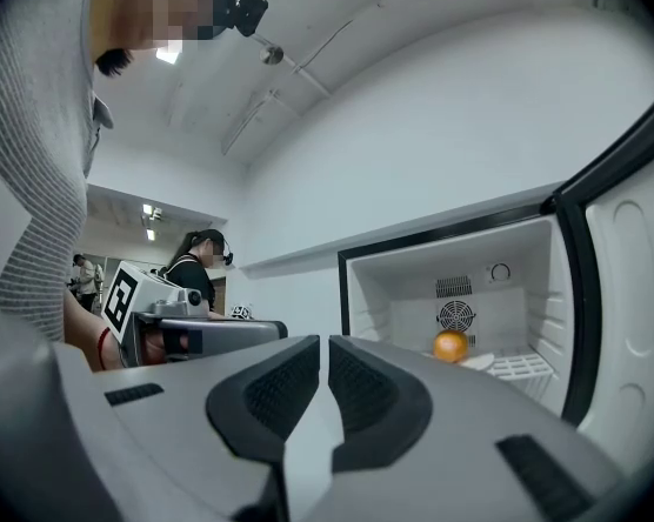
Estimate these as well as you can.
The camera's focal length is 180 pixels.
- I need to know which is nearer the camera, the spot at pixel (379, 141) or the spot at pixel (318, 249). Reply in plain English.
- The spot at pixel (379, 141) is in front.
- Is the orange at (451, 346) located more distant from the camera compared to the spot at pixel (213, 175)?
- no
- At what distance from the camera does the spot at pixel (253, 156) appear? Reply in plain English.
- The camera is 2.40m from the spot at pixel (253, 156).
